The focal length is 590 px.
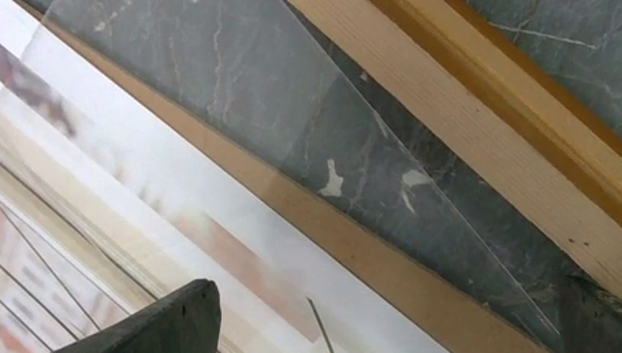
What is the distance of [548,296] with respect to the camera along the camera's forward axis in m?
0.14

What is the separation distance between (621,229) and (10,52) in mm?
200

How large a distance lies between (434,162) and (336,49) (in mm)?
40

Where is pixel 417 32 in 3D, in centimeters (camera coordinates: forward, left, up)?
(14.4, -2.6, 3.5)

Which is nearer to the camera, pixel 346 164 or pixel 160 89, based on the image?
pixel 346 164

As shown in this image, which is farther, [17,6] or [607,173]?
[17,6]

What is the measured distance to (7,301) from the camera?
24.5cm

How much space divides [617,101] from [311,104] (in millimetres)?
80

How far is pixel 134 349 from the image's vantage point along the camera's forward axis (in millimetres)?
103

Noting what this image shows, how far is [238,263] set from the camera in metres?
0.19

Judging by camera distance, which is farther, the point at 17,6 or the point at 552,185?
the point at 17,6

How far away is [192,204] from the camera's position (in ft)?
0.63

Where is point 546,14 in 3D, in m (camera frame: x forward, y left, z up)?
(0.134, -0.055, 0.038)

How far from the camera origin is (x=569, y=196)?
0.13 m

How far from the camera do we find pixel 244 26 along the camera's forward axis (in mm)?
174

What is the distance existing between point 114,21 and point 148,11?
1.4 cm

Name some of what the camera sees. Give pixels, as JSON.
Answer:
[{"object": "clear sheet", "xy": [257, 93]}]

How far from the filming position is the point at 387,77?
0.15m
